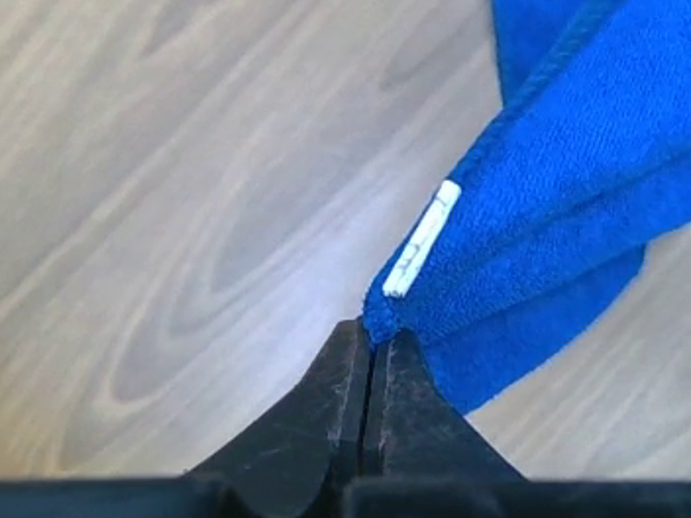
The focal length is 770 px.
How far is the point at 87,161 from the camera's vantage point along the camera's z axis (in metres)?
0.290

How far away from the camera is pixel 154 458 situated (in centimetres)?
29.4

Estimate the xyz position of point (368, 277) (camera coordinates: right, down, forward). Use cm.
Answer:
(0.8, 0.7, 27.5)

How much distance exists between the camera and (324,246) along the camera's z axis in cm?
27.7

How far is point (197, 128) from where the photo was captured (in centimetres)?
28.2

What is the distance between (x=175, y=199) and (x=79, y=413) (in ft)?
0.294

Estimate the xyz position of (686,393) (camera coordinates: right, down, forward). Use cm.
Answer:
(11.9, 4.7, 25.9)

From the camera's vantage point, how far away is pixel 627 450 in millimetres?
264

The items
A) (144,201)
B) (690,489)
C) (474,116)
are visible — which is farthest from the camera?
(144,201)

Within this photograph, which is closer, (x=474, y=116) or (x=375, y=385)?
(x=375, y=385)

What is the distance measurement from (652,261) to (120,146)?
7.66 inches

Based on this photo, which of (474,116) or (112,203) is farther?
(112,203)

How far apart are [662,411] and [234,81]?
191 mm

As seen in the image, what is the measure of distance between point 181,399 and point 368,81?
0.443ft

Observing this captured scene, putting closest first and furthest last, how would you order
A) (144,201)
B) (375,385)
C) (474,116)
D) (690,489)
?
(690,489) → (375,385) → (474,116) → (144,201)

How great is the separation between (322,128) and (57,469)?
0.539 ft

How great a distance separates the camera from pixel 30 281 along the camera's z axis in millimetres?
297

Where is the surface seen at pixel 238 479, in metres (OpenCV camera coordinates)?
(-0.010, 0.022, 0.077)

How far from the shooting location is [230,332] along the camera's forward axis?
0.936ft

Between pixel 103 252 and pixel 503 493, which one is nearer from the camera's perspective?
pixel 503 493

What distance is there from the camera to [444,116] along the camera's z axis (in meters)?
0.266

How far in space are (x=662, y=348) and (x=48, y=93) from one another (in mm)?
240

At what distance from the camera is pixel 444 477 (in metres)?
0.076
